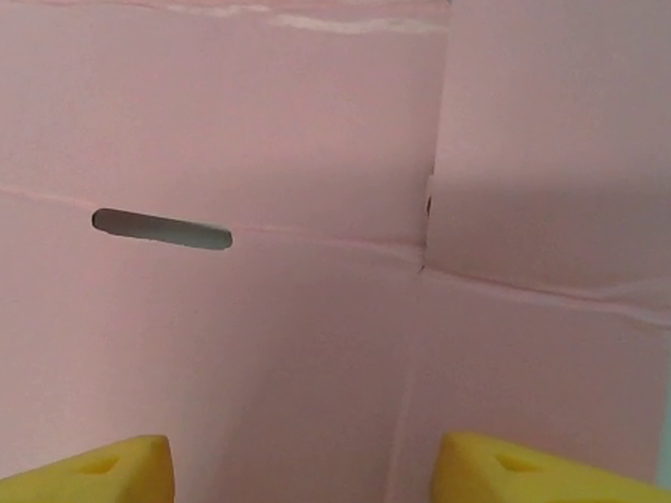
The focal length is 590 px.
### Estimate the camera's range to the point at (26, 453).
Roughly 4.4 in from the viewpoint.

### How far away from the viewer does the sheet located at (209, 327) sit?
The depth is 4.1 in.

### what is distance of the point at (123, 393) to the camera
The depth is 4.2 in.

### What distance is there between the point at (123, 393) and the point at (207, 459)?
It's about 0.8 in.

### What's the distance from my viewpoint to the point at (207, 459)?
The point at (207, 459) sits about 4.0 in away.

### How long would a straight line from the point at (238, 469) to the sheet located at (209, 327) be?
Straight line: 1.0 in.

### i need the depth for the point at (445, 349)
Close to 3.6 in.

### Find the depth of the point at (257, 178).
Its depth is about 4.1 in.

